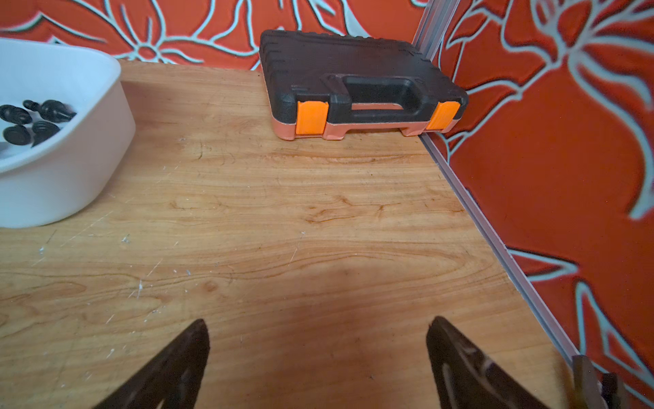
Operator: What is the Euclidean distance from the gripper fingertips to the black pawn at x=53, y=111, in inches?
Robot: 13.1
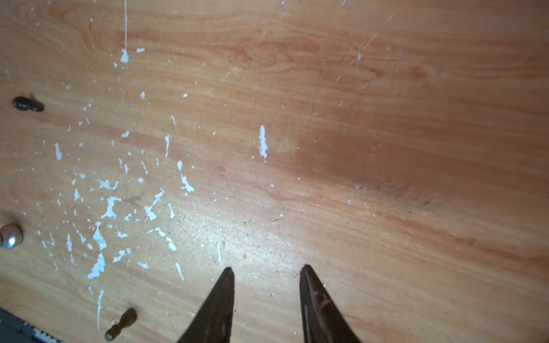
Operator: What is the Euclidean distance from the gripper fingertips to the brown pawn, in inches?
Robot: 9.0
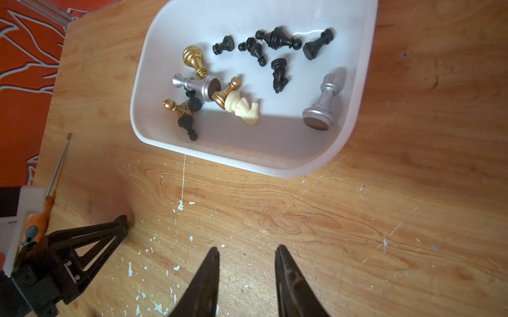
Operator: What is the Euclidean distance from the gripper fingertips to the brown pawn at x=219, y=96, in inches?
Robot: 6.8
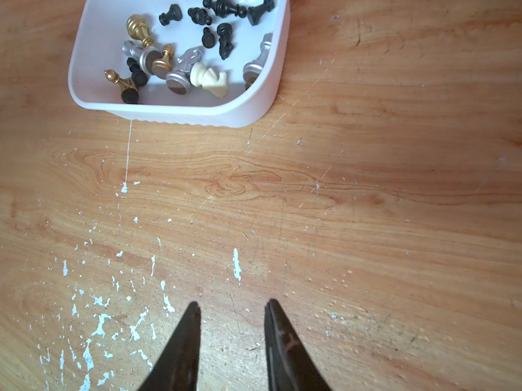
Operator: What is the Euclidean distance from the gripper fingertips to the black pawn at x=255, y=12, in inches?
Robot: 10.3
